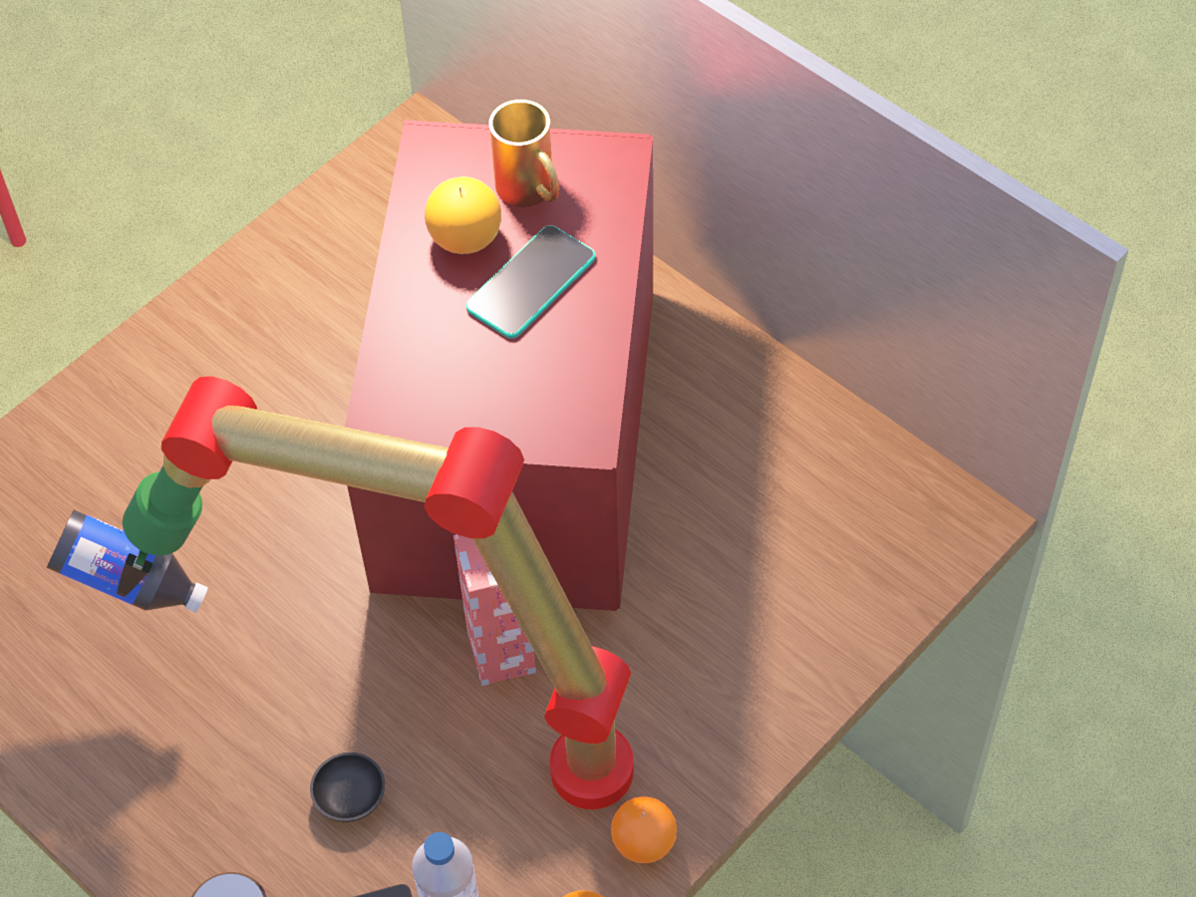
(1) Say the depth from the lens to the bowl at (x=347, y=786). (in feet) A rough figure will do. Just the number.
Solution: 8
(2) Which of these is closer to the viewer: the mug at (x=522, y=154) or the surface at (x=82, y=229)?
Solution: mug at (x=522, y=154)
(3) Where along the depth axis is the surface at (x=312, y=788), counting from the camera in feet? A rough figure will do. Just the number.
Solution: 8
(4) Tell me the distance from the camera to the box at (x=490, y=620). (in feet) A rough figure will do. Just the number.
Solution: 8
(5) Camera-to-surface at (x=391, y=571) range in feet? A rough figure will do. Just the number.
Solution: 8
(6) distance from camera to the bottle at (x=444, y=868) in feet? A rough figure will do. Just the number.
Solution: 7
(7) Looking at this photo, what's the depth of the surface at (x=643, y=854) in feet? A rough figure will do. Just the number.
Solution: 8
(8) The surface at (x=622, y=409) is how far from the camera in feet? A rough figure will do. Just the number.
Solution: 8
